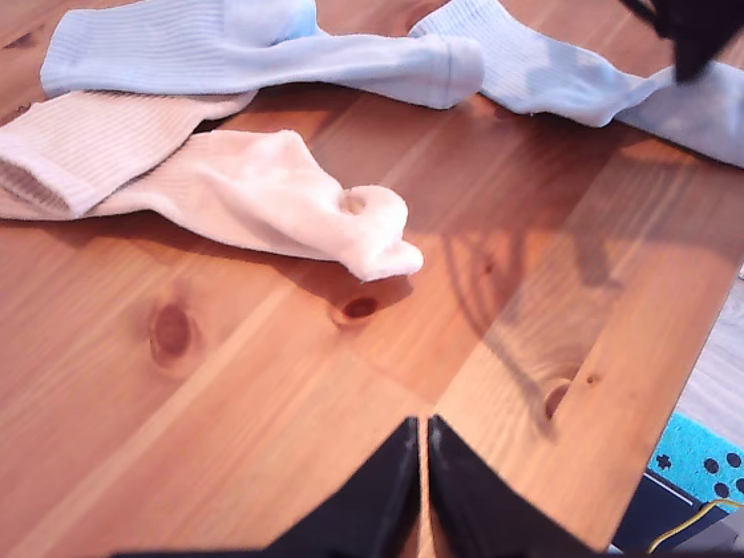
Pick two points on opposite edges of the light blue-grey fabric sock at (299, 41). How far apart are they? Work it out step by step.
Actual span ≈ 23.5 cm
Opposite edges: (55, 33), (478, 48)
Span in pixels = sqrt((478 - 55)^2 + (48 - 33)^2) = 423 px
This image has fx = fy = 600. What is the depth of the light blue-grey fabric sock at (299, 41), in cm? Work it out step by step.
Depth = focal length * actual span / span in pixels = 600 * 23.5 / 423 = 33.3 cm
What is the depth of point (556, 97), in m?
0.345
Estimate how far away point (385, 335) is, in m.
0.275
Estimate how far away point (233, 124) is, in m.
0.333
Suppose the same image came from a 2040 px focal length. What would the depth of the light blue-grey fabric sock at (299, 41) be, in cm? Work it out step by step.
Depth = focal length * actual span / span in pixels = 2040 * 23.5 / 423 = 113.3 cm
